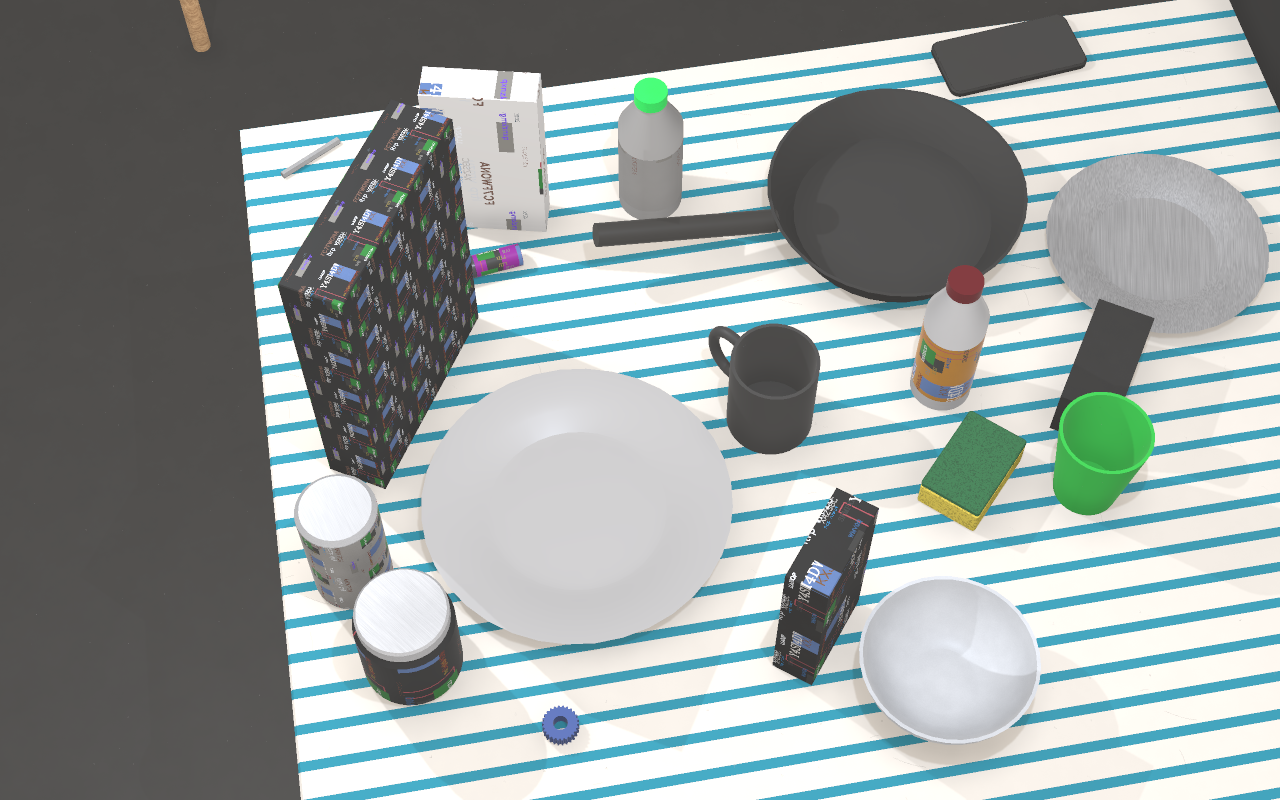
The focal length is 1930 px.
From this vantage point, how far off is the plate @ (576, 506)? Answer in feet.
It's 5.4 feet away.

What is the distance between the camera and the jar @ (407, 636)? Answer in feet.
Roughly 4.9 feet.

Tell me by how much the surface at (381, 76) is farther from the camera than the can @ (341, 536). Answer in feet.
Around 5.3 feet deeper.

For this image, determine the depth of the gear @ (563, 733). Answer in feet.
Estimated at 5.1 feet.

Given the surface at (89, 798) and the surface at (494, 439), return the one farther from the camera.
The surface at (89, 798) is further away.

